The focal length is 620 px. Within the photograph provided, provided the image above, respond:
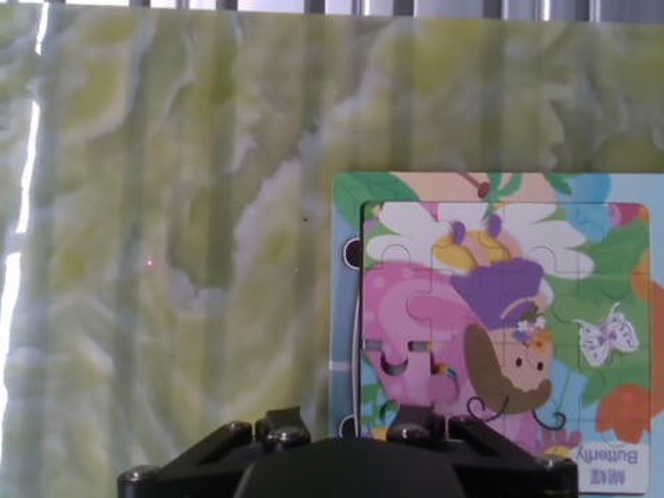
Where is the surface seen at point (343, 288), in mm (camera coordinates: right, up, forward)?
(5, -17, 271)

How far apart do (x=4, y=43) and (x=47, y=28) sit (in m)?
0.02

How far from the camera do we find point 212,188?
28.1 cm

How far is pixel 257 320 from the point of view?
27.8 centimetres

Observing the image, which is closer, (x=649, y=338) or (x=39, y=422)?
(x=649, y=338)

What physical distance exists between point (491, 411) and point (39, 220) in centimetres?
21.6

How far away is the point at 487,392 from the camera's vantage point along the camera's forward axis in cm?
26.2

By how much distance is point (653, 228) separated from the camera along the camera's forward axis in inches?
10.18

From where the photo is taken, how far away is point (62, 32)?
288mm

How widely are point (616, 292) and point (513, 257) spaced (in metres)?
0.04

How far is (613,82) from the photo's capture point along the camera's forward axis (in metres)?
0.27

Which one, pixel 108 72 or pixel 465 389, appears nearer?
pixel 465 389

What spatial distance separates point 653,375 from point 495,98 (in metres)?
0.14

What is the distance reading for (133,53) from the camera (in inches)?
11.24

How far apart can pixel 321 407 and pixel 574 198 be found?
0.14 m

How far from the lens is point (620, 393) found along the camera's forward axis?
258 mm

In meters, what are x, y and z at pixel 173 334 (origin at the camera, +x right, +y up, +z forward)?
(-0.070, -0.038, 0.281)

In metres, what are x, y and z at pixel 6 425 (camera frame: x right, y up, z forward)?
(-0.144, -0.078, 0.286)

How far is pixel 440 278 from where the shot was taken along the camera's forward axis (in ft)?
0.87

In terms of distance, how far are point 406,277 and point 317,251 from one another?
1.61 inches
